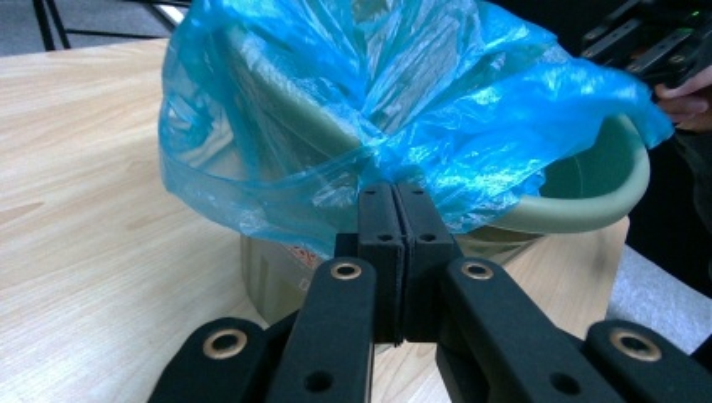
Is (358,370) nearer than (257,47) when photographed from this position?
Yes

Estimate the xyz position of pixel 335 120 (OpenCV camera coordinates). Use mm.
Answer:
(-7, -28, 125)

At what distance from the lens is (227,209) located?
0.527 feet

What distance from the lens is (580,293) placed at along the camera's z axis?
38.3 cm

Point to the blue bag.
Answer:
(403, 109)

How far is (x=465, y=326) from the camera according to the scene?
6.4 centimetres

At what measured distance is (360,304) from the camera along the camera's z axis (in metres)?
0.063

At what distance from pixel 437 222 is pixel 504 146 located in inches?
2.97

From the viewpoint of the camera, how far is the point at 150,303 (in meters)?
0.249

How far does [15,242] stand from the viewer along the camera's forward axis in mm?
248

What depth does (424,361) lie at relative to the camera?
28.0 cm

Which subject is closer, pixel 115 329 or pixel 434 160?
pixel 434 160

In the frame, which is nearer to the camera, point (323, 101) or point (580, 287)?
point (323, 101)

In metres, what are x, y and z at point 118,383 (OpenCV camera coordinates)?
(-0.141, 0.108, 0.214)

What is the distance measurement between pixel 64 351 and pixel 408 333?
0.236 meters

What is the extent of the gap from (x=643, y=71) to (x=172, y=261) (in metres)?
0.350

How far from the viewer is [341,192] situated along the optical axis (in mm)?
127
